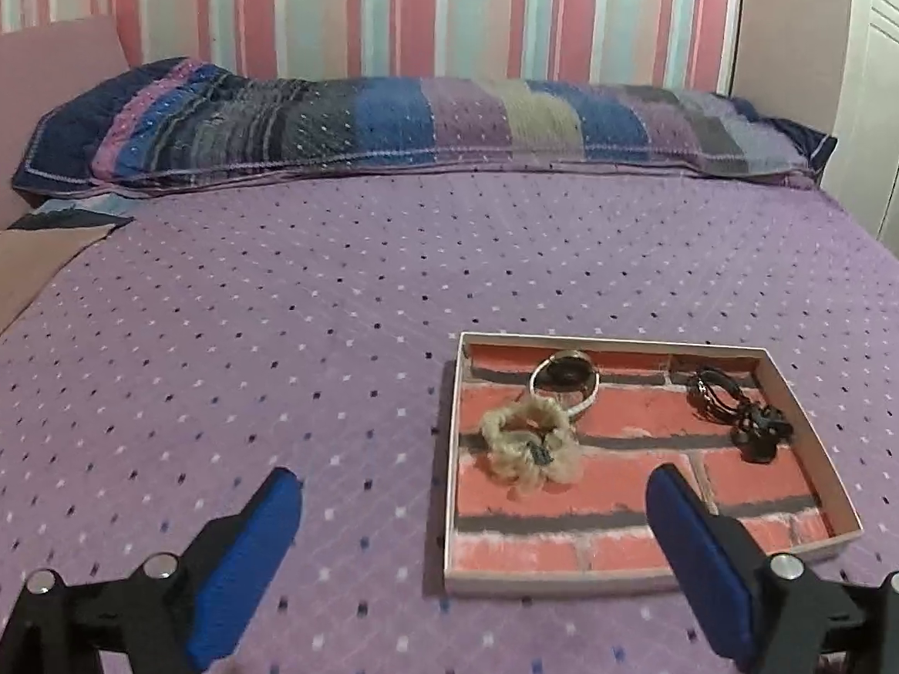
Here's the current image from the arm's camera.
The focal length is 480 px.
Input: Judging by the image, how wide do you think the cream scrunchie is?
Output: That'd be about 0.068 metres.
